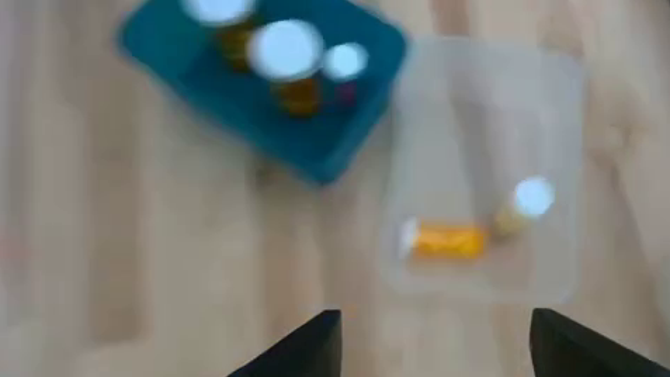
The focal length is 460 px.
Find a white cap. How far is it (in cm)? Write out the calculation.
Location: (287, 42)
Opposite edges: (247, 50), (322, 50)
Apparent size = 322 - 247 = 75 px
Physical size ≈ 5.2 cm
Depth = focal length · physical size / apparent size = 460 · 5.2 / 75 = 31.9 cm
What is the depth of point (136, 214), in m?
0.357
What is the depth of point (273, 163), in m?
0.372
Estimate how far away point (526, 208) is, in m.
0.324
